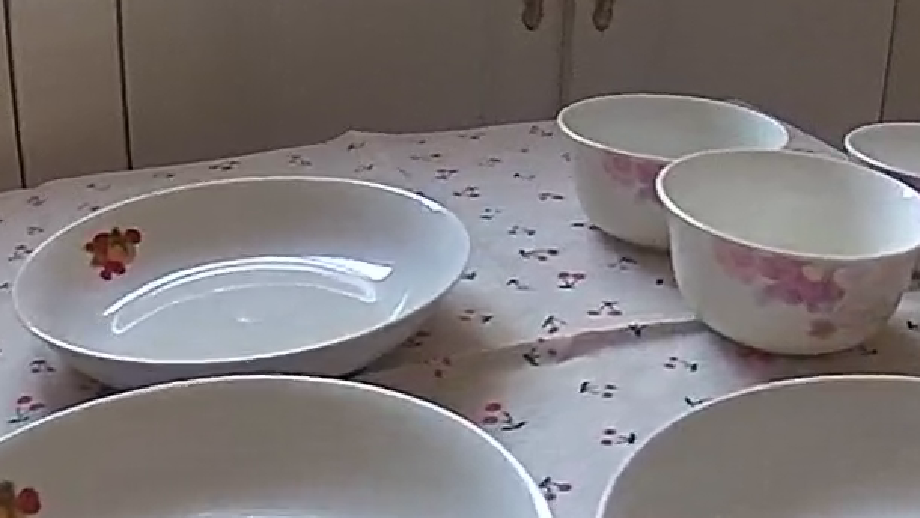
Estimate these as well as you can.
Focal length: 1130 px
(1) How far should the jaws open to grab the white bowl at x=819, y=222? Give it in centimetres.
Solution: Around 8.9 cm
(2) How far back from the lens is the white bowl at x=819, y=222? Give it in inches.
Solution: Around 18.2 in
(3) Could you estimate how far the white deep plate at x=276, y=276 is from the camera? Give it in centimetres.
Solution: Around 46.8 cm
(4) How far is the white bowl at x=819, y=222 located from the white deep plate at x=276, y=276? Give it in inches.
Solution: Around 9.2 in
